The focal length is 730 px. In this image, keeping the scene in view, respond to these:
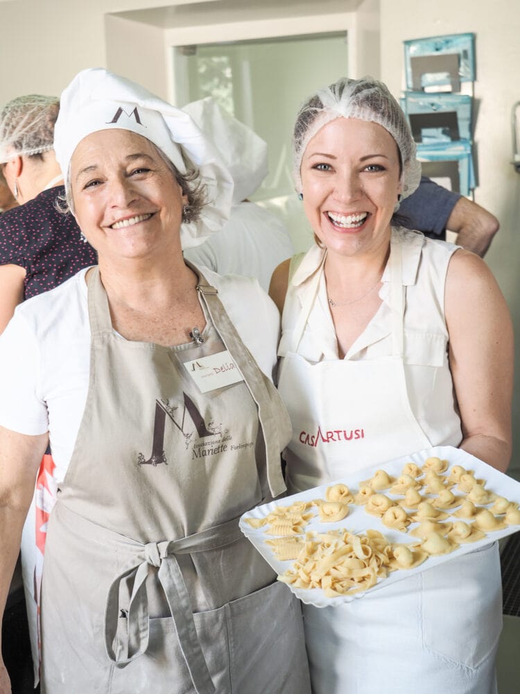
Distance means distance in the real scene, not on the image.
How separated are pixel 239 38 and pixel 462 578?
313 cm

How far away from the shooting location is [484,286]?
1.47m

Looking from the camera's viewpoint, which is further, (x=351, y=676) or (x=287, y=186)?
(x=287, y=186)

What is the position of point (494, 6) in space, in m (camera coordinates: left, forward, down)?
(-0.97, 3.01, -1.41)

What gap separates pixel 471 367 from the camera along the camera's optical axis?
4.84 feet

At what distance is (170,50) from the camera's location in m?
3.82

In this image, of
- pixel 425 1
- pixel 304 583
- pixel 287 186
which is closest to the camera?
pixel 304 583

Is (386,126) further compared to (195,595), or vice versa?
(386,126)

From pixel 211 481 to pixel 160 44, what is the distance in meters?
3.14

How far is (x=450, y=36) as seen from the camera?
3.05 meters

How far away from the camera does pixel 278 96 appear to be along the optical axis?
388 cm

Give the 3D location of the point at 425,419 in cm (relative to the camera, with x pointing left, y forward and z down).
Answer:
(-34, 148, 15)

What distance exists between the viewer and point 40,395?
1.26 m

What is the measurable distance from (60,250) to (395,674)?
1176 mm

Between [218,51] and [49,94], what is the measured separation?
0.93m

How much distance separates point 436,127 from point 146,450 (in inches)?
95.0

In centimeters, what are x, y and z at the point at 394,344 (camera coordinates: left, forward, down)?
(-27, 149, 0)

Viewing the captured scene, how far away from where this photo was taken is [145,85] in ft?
12.2

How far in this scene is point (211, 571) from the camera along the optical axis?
128cm

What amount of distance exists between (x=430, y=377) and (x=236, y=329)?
408 millimetres

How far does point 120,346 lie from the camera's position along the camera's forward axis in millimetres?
1271

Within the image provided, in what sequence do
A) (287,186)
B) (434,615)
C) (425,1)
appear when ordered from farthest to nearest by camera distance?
(287,186) → (425,1) → (434,615)

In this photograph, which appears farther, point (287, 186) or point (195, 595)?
point (287, 186)
